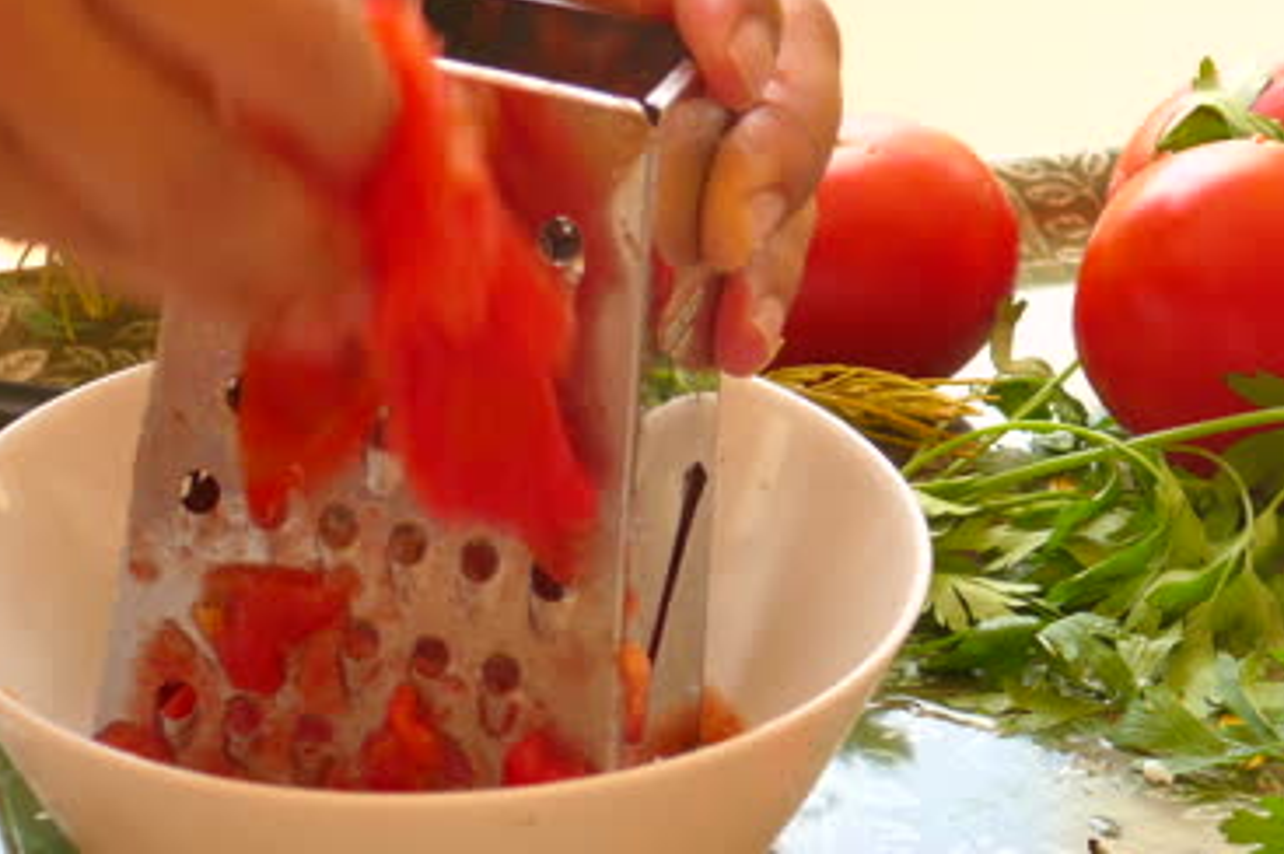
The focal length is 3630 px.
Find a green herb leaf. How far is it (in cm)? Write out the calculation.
Location: (984, 645)
Opposite edges: (925, 659), (1037, 631)
Size in pixels = sqrt((1037 - 925)^2 + (659 - 631)^2) = 115 px
Actual size: about 2.6 cm
Distance from the camera = focal length * actual size / size in pixels = 3630 * 2.6 / 115 = 82.1 cm
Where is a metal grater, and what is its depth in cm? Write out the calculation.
Location: (418, 568)
Opposite edges: (299, 778), (683, 57)
Size in pixels = sqrt((683 - 299)^2 + (778 - 57)^2) = 817 px
Actual size: about 16.4 cm
Distance from the camera = focal length * actual size / size in pixels = 3630 * 16.4 / 817 = 72.9 cm
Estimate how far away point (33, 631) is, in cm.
79.1
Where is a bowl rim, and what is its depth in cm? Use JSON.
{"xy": [407, 799], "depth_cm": 66.5}
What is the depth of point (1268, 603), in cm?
84.2
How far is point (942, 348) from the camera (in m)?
0.986
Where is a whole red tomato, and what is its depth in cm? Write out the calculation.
Location: (904, 253)
Opposite edges: (869, 365), (935, 131)
Size in pixels = sqrt((935 - 869)^2 + (365 - 131)^2) = 243 px
Actual size: about 6.6 cm
Distance from the camera = focal length * actual size / size in pixels = 3630 * 6.6 / 243 = 98.6 cm
